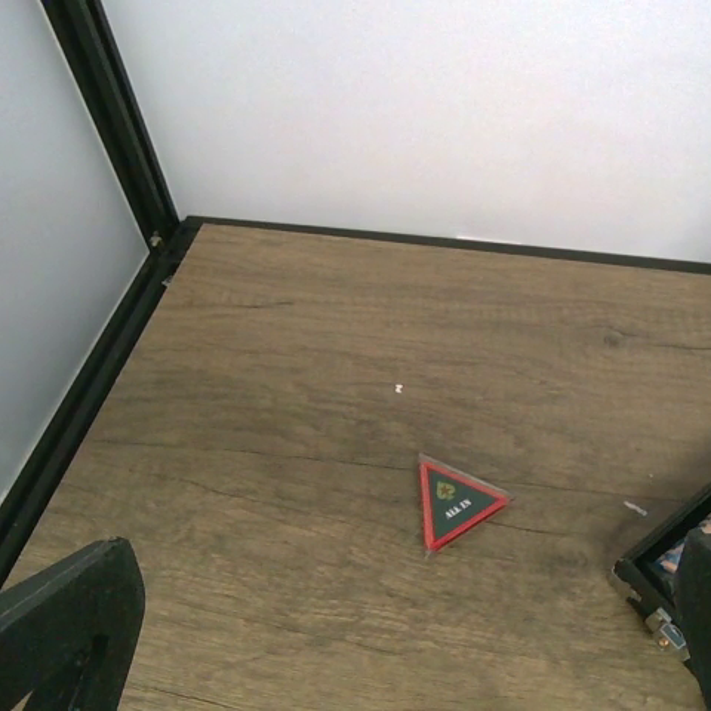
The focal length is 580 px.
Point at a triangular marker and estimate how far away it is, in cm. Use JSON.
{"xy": [461, 499], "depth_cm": 37.6}
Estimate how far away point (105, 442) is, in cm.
40.6
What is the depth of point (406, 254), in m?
0.53
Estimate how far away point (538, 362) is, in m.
0.46
